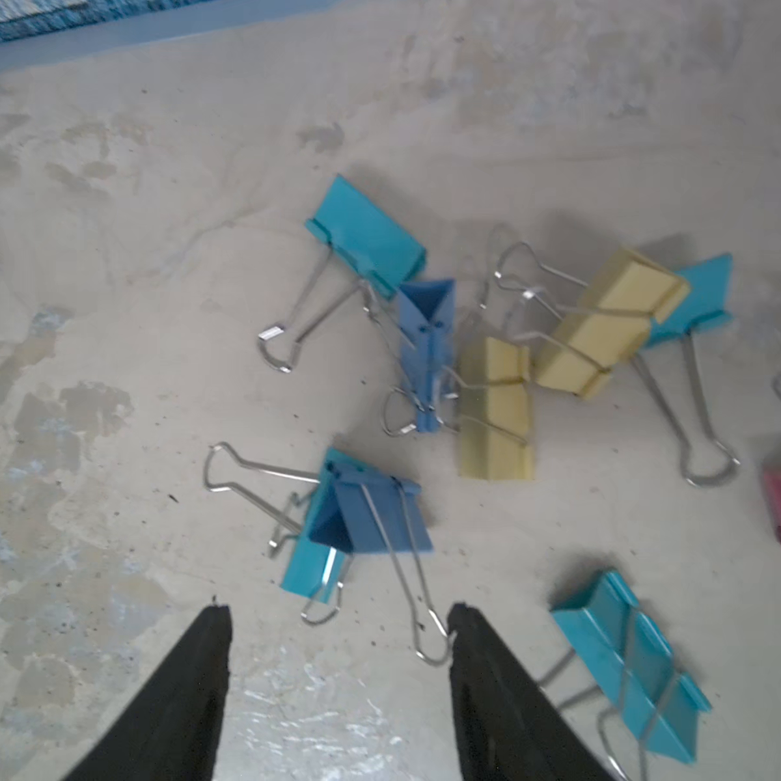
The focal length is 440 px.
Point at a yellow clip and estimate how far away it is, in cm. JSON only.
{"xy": [631, 286], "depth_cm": 14.7}
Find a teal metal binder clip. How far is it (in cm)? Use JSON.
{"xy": [701, 313], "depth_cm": 17.3}
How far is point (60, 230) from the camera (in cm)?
22.9
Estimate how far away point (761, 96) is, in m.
0.190
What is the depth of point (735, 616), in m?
0.163
